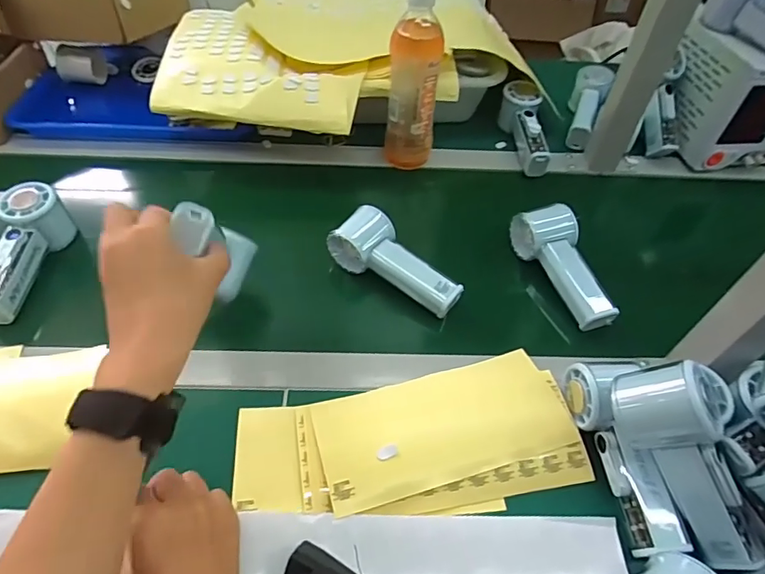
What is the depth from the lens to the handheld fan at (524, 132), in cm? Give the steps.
Edges: (515, 79), (529, 177)
Real span across the view ≈ 14.0 cm
Span in pixels = √((529 - 515)² + (177 - 79)²) = 99 px
Focal length ≈ 480 px
Depth = focal length · real span / span in pixels = 480 · 14.0 / 99 = 67.9 cm
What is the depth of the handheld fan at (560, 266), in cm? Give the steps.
Edges: (535, 209), (589, 330)
Real span across the view ≈ 14.7 cm
Span in pixels = √((589 - 535)² + (330 - 209)²) = 133 px
Depth = focal length · real span / span in pixels = 480 · 14.7 / 133 = 53.1 cm
